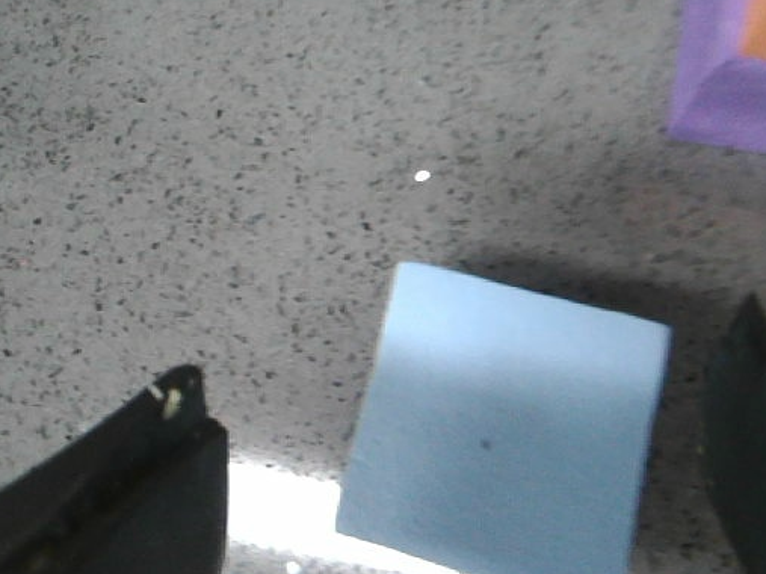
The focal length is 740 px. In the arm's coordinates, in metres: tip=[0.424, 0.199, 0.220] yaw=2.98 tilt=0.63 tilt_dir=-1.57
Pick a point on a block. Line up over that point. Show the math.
Block: at (508, 426)
Spot straight below the gripper: (483, 413)
Gap right in the picture ~ 0.005 m
Gap up in the picture ~ -0.002 m
Picture right, in the arm's axes = (cos(yaw), sin(yaw)) = (cos(2.98), sin(2.98)) = (-0.987, 0.161)
Picture up, in the arm's axes = (-sin(yaw), cos(yaw)) = (-0.161, -0.987)
Move = gap right * picture right + gap up * picture up = 0.005 * (-0.987, 0.161) + (-0.002) * (-0.161, -0.987) = (-0.005, 0.003) m
New position = tip + move = (0.424, 0.199) + (-0.005, 0.003) = (0.419, 0.202) m
Length of the move = sqrt((-0.005)**2 + 0.003**2) = 0.006 m
Already lined up (within 0.02 m)? 0.006 < 0.02, so yes
